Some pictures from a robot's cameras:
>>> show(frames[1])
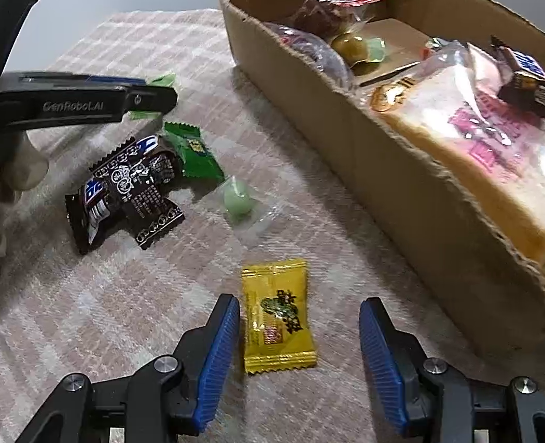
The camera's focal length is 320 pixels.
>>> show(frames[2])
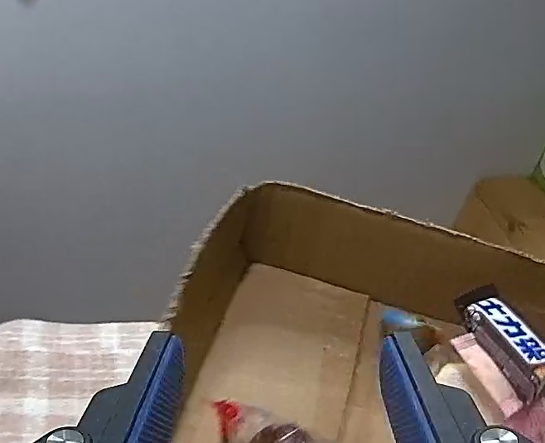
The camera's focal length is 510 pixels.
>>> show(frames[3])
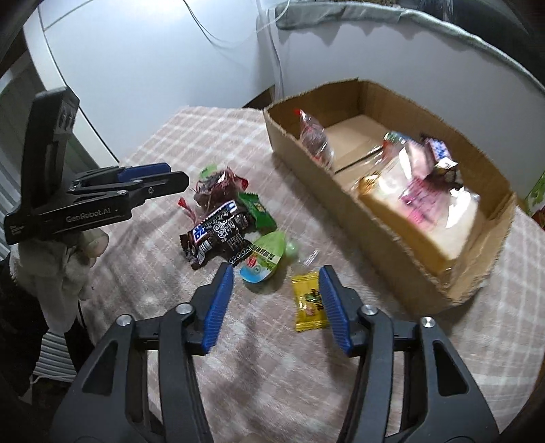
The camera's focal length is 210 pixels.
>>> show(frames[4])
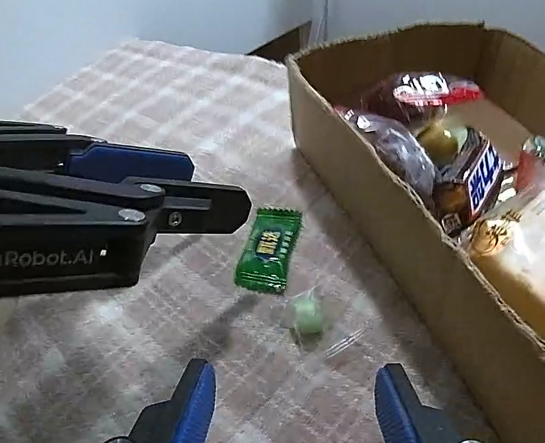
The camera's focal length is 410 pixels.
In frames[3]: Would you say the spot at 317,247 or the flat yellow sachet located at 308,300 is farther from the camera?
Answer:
The spot at 317,247 is farther.
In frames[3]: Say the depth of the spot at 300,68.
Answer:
60.5 cm, roughly.
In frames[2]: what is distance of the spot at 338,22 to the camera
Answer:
Close to 62.2 cm.
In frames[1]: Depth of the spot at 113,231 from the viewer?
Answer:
The camera is 16.3 cm from the spot at 113,231.
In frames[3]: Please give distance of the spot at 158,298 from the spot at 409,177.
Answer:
I get 26.4 cm.
